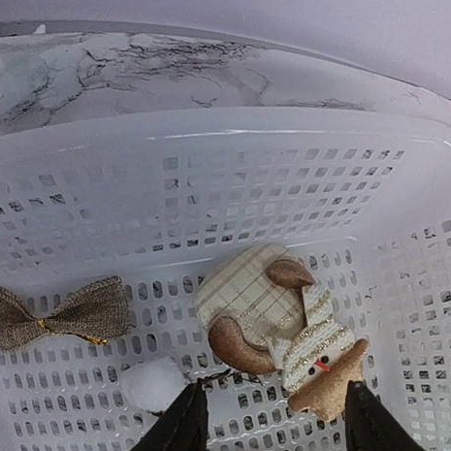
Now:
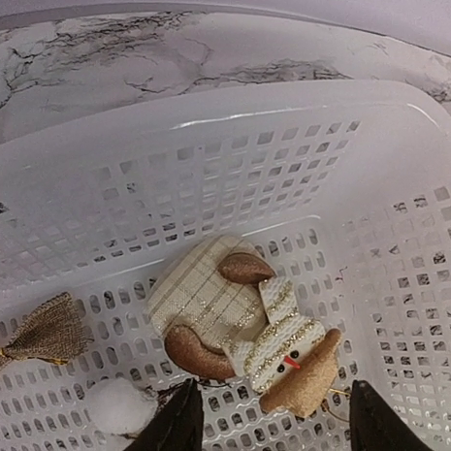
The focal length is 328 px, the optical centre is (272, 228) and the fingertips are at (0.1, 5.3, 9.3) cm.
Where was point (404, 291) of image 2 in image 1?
[428, 308]
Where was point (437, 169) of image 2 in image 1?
out of view
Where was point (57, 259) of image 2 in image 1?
[112, 242]
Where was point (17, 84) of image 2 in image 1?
[89, 83]
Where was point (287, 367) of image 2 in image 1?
[317, 370]
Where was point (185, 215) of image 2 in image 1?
[236, 219]
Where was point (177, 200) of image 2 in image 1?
[230, 203]
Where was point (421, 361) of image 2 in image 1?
[439, 375]
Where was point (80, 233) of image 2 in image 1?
[138, 220]
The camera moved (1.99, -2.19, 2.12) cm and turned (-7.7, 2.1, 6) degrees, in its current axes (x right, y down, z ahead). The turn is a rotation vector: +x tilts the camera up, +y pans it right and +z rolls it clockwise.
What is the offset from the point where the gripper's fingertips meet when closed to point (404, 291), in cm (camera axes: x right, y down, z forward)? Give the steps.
In image 1: (428, 308)
Lens distortion: large, but it mostly cancels out here
Without the rotation = (428, 308) rotated by (7.7, -2.1, -6) degrees = (416, 246)
Parallax in y = 246 - 291 = -45 px
Pixels from centre = 246 - 228 = 18 px
Depth = (focal length * move down - pixels from centre * move ahead) / parallax = (328 * (-2.19) - 18 * 2.12) / (-45) = (-718.32 - 38.16) / (-45) = -756.48 / (-45) = 16.8 cm
Right of the camera: about 7.3 cm
Down from the camera: about 3.4 cm
Offset = (right, down, depth) - fingertips = (7.3, 3.4, 16.8) - (0.1, 5.3, 9.3) = (7.2, -1.9, 7.5) cm
If I closed now, would that point be between the fingertips? no
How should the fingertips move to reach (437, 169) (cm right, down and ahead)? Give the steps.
In image 1: out of view, so can't triangulate
Depth: about 14.2 cm
Right of the camera: about 7.9 cm
Down from the camera: about -2.9 cm
Offset = (right, down, depth) - fingertips = (7.9, -2.9, 14.2) - (0.1, 5.3, 9.3) = (7.8, -8.2, 4.9) cm
If I closed now, would that point be between the fingertips? no
